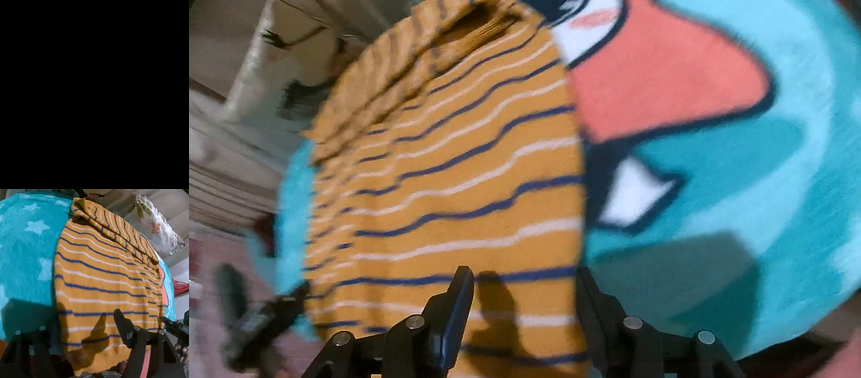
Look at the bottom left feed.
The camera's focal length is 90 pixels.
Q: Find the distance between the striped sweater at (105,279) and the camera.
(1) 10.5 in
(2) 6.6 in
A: (2)
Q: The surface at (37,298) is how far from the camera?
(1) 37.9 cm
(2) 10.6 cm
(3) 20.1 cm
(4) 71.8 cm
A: (2)
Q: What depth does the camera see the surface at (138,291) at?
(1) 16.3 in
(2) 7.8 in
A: (2)
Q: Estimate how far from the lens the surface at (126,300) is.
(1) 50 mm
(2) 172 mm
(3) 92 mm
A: (2)
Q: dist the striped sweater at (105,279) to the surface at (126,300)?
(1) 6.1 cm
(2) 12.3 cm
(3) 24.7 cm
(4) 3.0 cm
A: (1)
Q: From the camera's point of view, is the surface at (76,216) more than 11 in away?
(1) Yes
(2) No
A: (2)
